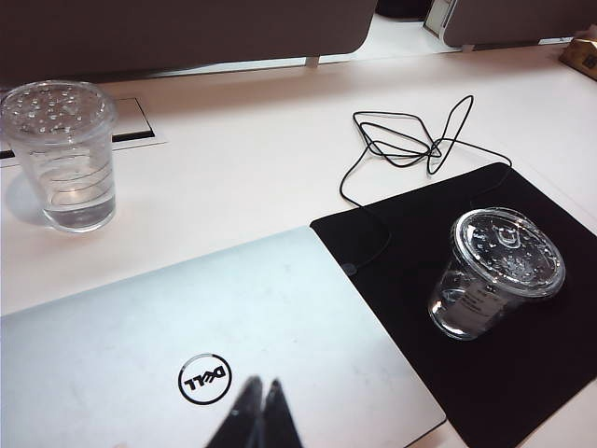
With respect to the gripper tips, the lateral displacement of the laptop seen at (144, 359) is 0.12 m to the left.
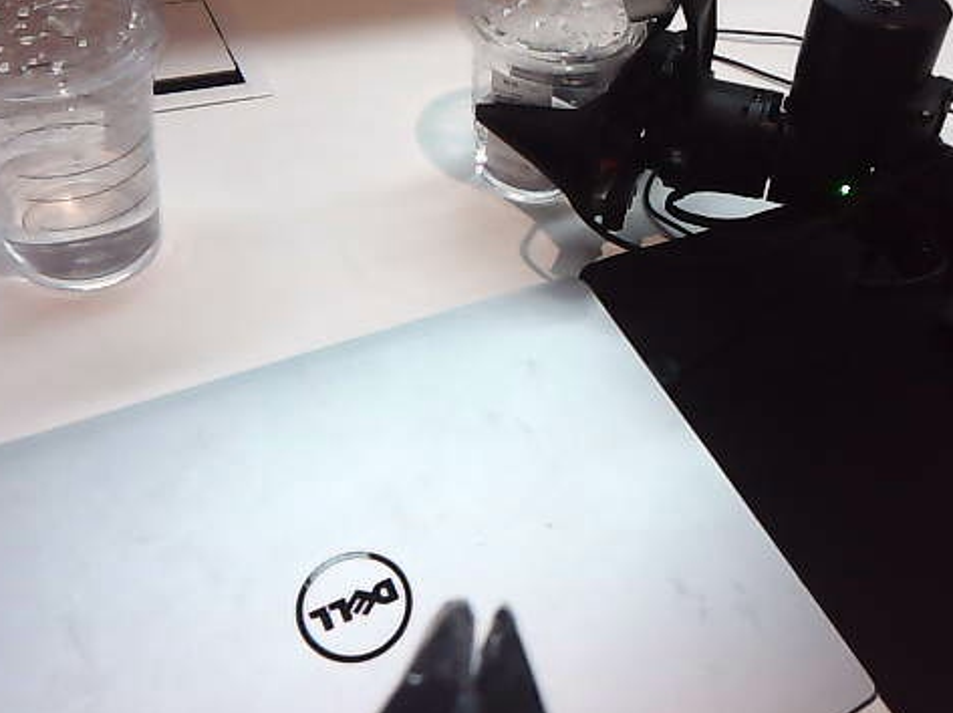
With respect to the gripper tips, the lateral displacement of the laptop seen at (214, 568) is 0.12 m to the left.
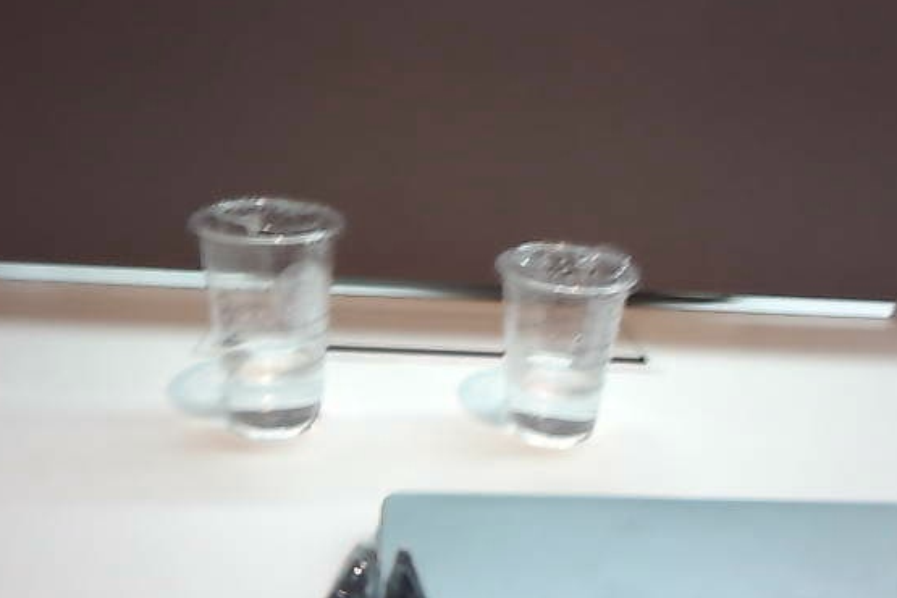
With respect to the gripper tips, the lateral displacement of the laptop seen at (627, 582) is 0.09 m to the right.
